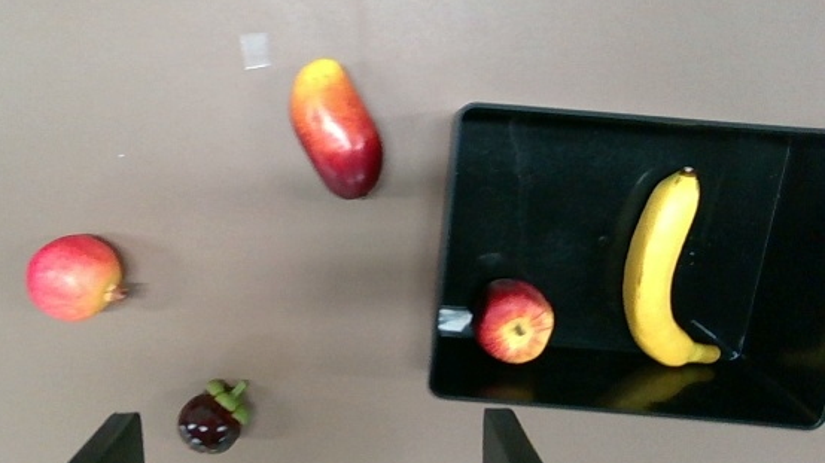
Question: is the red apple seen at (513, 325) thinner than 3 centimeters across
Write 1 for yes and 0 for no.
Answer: 0

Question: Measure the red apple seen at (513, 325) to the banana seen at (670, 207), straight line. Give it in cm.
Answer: Somewhere around 16.9 centimeters.

